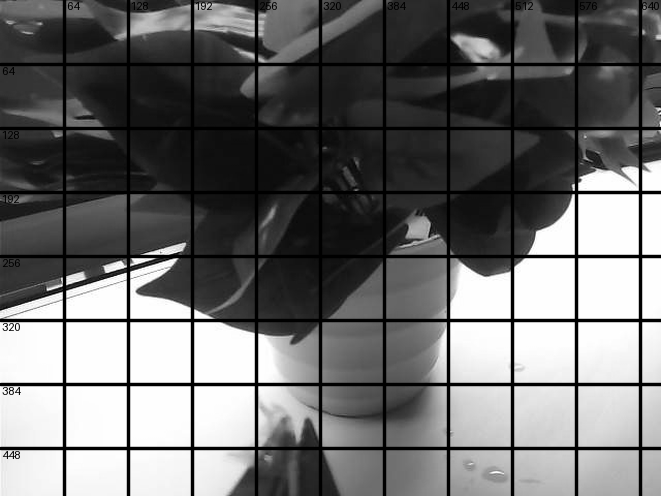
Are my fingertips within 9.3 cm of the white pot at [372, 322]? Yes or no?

No

